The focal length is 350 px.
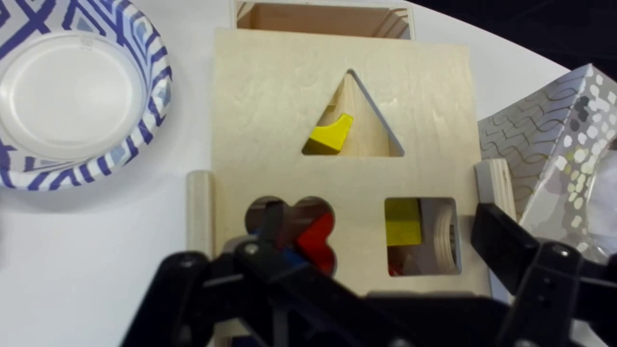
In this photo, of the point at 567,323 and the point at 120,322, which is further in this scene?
the point at 120,322

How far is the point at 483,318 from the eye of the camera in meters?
0.087

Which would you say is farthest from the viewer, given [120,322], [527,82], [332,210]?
[527,82]

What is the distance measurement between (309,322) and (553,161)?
173 mm

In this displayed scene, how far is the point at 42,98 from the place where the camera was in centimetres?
25.3

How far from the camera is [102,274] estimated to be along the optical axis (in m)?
0.243

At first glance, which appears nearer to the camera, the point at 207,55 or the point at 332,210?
the point at 332,210

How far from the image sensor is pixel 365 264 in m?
0.152

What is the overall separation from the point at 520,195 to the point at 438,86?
0.248 feet

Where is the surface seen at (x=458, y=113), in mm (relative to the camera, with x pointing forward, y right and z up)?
(176, 73, 30)

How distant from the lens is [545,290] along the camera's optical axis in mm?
89

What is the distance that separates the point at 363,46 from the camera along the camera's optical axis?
0.573 feet

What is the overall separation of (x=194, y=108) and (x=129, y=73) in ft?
0.174

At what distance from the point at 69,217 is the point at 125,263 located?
5.0cm

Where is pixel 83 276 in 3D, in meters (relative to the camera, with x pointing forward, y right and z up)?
(0.241, -0.155, -0.070)

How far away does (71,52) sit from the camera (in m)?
0.261

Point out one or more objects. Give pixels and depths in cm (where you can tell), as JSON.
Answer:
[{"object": "lid", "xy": [270, 120]}, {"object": "tissue box", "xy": [545, 129], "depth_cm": 20.5}]

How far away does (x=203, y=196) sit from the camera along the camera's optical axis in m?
0.138
